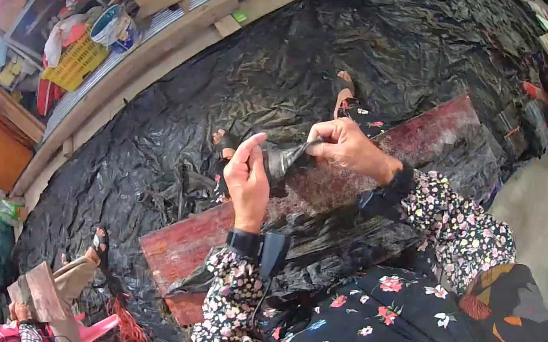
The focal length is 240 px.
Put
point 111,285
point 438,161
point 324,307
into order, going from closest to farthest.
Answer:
point 324,307 → point 438,161 → point 111,285

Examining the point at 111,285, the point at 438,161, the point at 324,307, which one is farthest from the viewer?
the point at 111,285

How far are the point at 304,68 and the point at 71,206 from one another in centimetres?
157.5

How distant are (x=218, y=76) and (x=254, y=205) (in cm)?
94.2

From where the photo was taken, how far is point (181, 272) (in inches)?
18.92

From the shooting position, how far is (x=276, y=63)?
3.387ft

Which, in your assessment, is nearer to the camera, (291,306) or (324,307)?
(324,307)

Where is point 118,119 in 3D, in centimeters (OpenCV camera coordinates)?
(-90.0, -30.2, 116.6)

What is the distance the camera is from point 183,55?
1.156 m

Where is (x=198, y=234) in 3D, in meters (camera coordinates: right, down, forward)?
(-0.160, 0.136, 0.485)

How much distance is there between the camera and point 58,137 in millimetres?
1238

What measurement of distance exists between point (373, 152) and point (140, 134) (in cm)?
116.8

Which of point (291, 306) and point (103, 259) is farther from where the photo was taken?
point (103, 259)

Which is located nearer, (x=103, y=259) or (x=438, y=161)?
(x=438, y=161)

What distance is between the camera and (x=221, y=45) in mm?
1138

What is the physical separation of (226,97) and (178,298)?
0.864m

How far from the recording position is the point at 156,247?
0.492 metres

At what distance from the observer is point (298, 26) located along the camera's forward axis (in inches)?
41.13

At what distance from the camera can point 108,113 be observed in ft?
3.863

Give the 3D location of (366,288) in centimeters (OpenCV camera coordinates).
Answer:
(14.3, 17.5, 31.3)

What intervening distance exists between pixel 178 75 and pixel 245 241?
3.725 ft

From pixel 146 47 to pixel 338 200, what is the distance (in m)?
1.407

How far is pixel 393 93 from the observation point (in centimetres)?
87.4
